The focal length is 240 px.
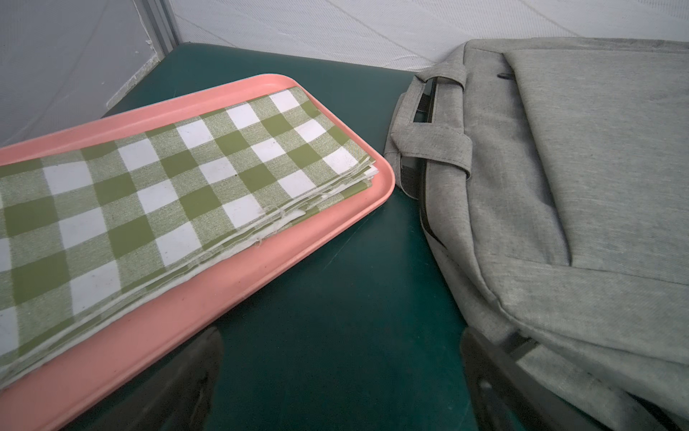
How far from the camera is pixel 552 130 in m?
0.180

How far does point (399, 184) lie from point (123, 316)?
0.207 meters

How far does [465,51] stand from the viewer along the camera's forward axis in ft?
1.041

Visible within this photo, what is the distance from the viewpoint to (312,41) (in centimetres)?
36.1

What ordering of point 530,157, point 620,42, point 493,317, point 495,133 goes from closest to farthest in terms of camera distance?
point 493,317, point 530,157, point 495,133, point 620,42

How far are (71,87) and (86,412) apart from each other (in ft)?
1.098

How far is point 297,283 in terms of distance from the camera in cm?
16.5

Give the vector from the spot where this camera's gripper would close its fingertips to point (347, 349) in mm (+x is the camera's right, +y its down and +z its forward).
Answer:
(3, 28, 49)

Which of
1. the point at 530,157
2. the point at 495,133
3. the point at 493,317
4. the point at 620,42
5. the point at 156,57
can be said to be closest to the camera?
the point at 493,317

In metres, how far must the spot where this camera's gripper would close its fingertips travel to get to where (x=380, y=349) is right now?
0.062

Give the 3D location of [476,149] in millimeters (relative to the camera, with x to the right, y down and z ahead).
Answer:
(109, -47, 196)

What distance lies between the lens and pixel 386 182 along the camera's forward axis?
0.208 m

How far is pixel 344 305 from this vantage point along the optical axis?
15.9 centimetres

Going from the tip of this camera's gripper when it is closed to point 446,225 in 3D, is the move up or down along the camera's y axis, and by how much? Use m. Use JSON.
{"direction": "up", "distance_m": 0.042}

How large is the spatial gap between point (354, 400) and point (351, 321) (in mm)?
38

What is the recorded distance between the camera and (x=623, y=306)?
105 millimetres

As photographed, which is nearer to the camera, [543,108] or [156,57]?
[543,108]

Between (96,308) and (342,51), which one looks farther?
(342,51)

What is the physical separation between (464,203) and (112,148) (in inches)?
11.31

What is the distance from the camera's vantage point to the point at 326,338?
5.79 inches

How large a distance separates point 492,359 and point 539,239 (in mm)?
88

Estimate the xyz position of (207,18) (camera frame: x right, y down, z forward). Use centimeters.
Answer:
(-18.9, -25.3, 33.7)

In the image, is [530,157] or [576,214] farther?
[530,157]

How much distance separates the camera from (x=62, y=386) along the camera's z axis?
119 mm

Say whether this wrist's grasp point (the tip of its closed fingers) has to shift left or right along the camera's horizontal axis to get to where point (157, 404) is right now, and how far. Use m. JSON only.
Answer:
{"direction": "left", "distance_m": 0.049}

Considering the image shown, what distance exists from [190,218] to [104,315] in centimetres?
6.9

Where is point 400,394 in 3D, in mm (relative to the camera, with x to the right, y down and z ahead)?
(32, 96, 134)
